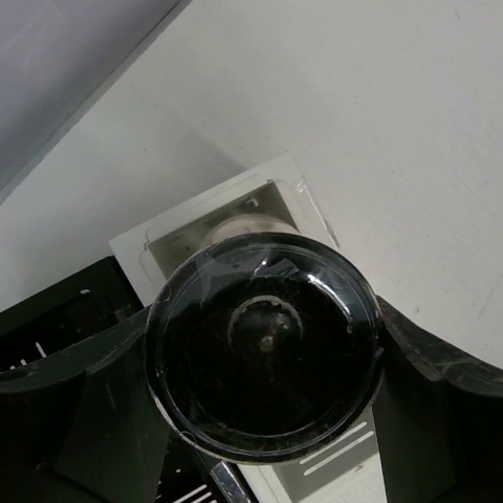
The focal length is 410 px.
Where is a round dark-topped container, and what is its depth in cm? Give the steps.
Pixel: (263, 351)
Edges: (146, 347), (379, 347)
Size in the image = 379 - 146 = 233 px
Physical size ≈ 6.2 cm
Depth = focal length * physical size / size in the image = 410 * 6.2 / 233 = 10.9 cm
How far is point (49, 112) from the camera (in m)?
0.325
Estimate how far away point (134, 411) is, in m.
0.098
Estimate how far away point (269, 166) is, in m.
0.221
